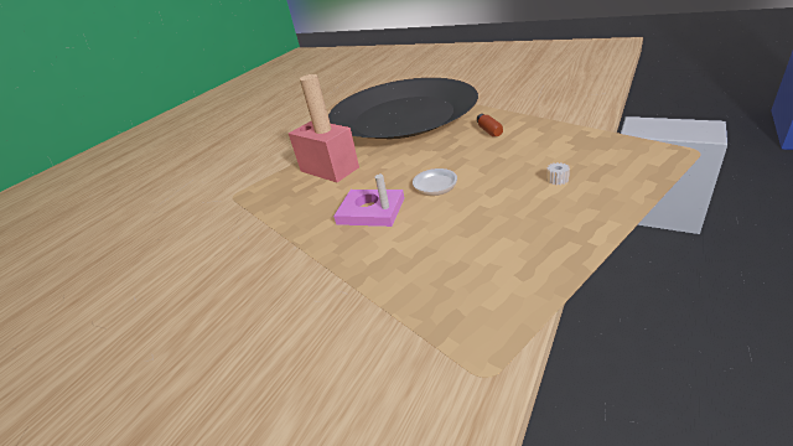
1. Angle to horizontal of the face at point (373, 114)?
approximately 1 degree
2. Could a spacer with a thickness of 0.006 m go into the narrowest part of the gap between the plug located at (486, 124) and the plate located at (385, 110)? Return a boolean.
true
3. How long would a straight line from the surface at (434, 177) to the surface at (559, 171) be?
approximately 0.136 m
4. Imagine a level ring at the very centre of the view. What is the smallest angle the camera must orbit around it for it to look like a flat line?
approximately 35 degrees
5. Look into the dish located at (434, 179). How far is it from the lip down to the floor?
approximately 0.006 m
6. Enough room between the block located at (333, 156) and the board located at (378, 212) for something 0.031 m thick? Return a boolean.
true
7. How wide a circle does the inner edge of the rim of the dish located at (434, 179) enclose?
approximately 0.045 m
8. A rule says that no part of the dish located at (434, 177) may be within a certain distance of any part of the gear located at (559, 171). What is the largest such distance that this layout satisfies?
approximately 0.095 m
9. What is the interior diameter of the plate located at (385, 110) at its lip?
approximately 0.222 m
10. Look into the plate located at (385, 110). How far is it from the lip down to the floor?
approximately 0.019 m
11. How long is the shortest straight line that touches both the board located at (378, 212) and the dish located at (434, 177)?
approximately 0.015 m
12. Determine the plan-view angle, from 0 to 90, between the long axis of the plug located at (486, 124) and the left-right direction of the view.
approximately 74 degrees
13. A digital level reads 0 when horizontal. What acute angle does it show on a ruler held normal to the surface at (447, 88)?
approximately 62 degrees
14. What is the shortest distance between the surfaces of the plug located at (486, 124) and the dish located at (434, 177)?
approximately 0.100 m
